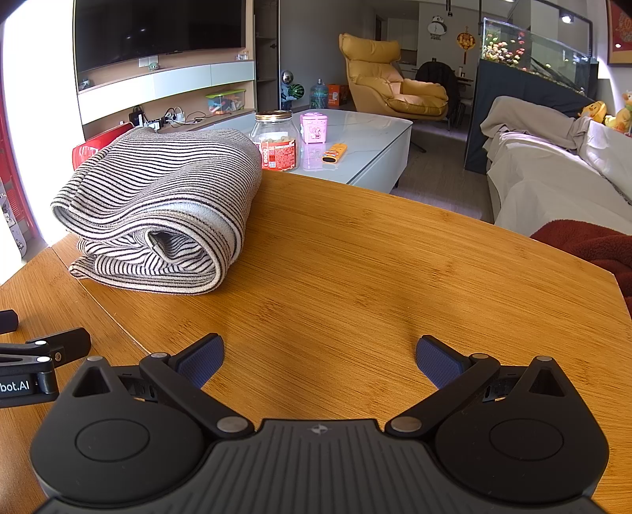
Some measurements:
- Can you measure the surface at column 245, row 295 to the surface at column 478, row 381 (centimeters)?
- 15.4 centimeters.
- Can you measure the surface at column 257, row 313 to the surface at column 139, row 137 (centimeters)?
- 20.5 centimeters.
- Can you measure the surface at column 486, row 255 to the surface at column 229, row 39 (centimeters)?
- 282.3 centimeters.
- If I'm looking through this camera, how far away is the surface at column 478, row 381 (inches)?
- 2.7 inches.
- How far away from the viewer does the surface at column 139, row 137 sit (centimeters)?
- 22.0 centimeters.
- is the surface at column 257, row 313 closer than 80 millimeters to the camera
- No.
